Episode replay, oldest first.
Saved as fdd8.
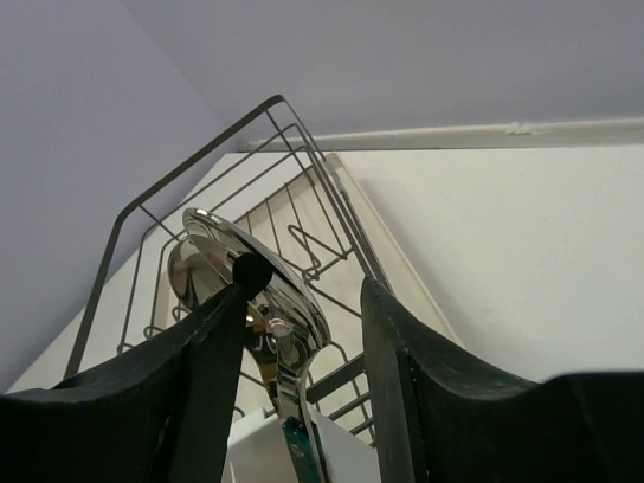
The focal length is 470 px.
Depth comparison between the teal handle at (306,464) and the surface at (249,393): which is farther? The surface at (249,393), I'd say.
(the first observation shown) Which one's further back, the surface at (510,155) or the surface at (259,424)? Farther: the surface at (510,155)
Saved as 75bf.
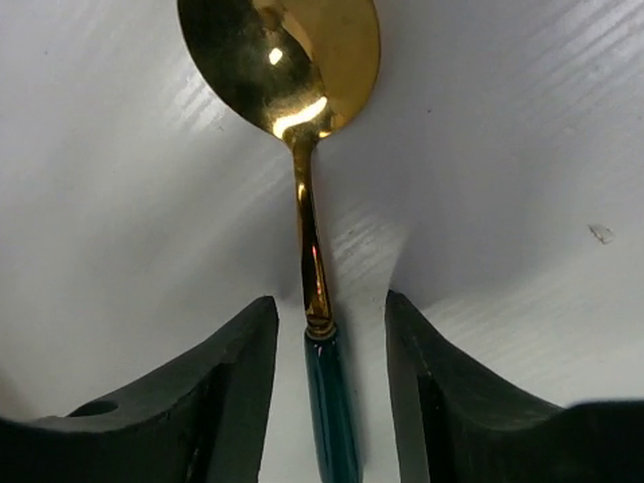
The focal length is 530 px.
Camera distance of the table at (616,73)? Estimated at 104 mm.
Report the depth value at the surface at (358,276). 146 mm from the camera.
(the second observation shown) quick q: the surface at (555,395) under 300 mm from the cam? Yes
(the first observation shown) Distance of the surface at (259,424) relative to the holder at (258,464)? Close to 19 mm.
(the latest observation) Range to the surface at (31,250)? Maybe 165 mm.
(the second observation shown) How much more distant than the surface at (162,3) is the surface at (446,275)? Something like 25 mm.
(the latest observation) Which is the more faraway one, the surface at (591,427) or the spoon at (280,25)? I think the spoon at (280,25).
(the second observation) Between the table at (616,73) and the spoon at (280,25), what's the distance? Close to 69 mm.
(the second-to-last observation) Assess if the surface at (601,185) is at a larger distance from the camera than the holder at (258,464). Yes
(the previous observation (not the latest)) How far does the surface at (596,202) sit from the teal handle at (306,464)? I'd say 315 mm.
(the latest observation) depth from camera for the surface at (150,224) Looks like 150 mm.
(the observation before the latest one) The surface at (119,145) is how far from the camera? Somewhere near 841 mm.
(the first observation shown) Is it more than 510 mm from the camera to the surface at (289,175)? Yes
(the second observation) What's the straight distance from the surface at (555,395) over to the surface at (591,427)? approx 141 mm
